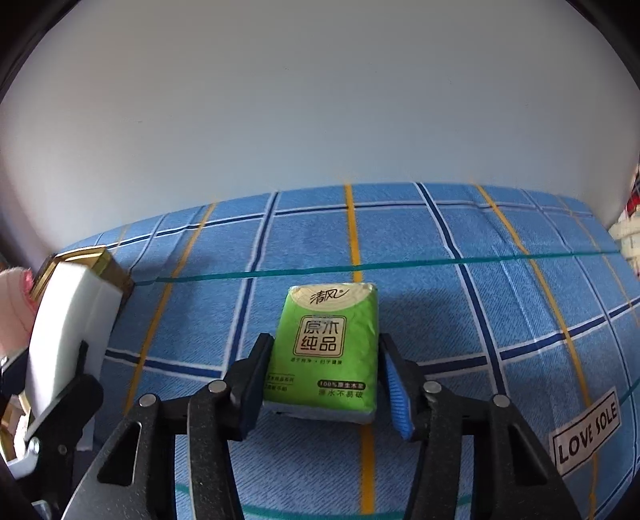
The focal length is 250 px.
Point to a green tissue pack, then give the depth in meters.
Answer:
[330, 348], 0.102 meters

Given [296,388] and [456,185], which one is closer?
[296,388]

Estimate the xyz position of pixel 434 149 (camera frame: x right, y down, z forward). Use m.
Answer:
(0.141, -0.157, 0.256)

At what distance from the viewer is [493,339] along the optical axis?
11.9cm

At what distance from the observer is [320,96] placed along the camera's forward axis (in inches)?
8.64

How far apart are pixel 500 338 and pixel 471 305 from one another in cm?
3.0

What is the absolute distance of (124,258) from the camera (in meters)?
0.218

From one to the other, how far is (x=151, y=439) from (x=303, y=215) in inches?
7.92

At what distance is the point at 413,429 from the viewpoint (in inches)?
2.42

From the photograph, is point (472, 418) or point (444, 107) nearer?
point (472, 418)

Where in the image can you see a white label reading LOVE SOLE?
(586, 432)

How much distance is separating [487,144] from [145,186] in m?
0.499

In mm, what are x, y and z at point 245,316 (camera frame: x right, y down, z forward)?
(-49, 26, 152)

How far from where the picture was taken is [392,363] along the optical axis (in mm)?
92

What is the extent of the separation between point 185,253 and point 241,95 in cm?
18.8

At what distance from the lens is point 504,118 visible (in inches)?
8.03

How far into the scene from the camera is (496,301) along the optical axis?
0.443ft

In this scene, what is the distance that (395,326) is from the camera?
134mm

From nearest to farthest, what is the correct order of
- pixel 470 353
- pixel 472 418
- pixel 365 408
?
1. pixel 472 418
2. pixel 365 408
3. pixel 470 353
